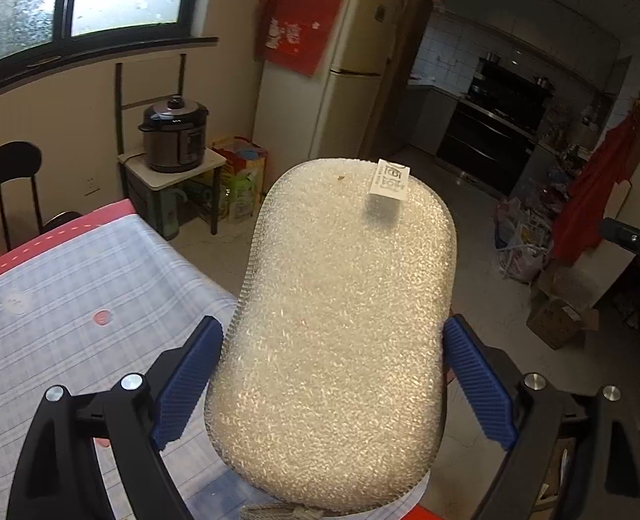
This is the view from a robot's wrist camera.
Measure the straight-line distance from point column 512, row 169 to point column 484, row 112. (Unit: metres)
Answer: About 0.64 m apart.
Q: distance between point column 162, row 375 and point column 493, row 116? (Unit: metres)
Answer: Around 3.19 m, point to point.
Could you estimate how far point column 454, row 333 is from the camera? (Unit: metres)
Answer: The depth is 0.10 m.
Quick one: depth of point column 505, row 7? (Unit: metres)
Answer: It's 1.83 m away.
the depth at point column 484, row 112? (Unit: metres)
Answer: The depth is 2.40 m.
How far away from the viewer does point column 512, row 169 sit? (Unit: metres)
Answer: Close to 2.51 m.
